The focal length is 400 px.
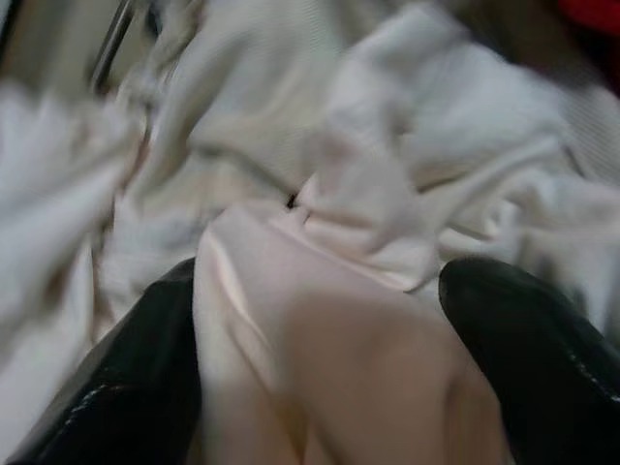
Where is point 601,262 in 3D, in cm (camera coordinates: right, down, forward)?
(6.1, 0.5, 8.2)

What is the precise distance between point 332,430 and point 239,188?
68 millimetres

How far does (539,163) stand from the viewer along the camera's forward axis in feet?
0.303

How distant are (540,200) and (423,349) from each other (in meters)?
0.046

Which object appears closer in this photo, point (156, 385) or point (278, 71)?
point (156, 385)

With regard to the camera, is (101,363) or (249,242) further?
(249,242)

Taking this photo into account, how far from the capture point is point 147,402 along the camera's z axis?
0.061 meters

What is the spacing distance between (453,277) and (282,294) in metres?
0.043

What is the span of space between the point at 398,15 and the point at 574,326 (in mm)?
75

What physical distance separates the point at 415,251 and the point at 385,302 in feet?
0.053

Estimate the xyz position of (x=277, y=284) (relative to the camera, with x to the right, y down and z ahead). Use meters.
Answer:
(-0.007, 0.010, 0.082)

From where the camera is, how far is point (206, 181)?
0.375 feet

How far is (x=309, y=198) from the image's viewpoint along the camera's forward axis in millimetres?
97

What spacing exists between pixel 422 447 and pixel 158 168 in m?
0.098

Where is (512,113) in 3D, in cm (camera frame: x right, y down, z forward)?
(4.8, -2.9, 9.3)

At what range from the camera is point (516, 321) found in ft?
0.255

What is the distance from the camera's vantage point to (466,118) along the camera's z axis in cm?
9.5

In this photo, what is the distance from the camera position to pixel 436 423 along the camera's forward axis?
0.237 ft

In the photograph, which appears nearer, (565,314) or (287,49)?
(565,314)

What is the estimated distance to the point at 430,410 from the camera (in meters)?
0.072

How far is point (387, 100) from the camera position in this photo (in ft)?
0.300
